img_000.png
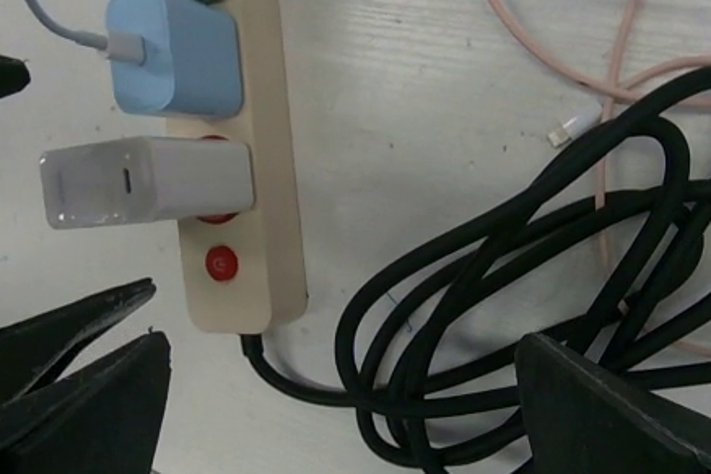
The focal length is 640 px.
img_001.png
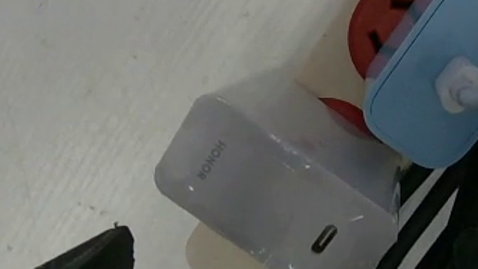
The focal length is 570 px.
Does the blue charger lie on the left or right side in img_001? right
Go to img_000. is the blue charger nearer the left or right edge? left
